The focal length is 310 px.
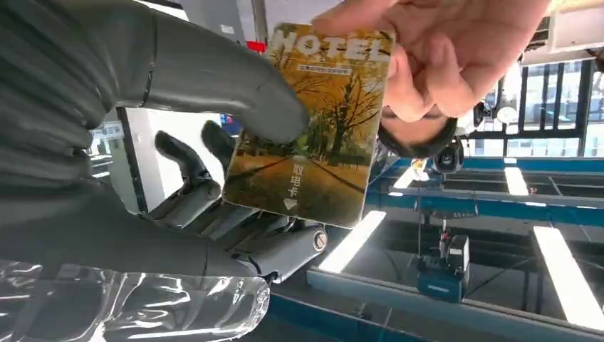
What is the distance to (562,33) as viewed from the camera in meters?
2.105

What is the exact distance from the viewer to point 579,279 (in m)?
2.051

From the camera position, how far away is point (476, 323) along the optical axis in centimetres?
188.3

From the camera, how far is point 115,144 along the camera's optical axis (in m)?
3.096

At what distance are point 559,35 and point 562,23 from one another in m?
0.084

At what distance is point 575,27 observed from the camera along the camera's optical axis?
205.1 centimetres

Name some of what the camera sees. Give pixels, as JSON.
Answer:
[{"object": "hotel card", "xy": [314, 121]}]

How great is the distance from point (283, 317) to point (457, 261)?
135.7 centimetres

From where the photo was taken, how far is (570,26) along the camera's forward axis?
206.3 cm

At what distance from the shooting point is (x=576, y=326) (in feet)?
5.629

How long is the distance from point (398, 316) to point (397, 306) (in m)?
0.090

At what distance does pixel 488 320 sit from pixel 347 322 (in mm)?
879

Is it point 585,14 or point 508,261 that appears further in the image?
point 508,261

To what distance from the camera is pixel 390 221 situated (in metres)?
3.701

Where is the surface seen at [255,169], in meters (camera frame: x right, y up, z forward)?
(-0.019, 0.001, 0.122)

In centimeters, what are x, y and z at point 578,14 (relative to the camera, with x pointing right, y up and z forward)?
(180.0, 103.7, 200.0)
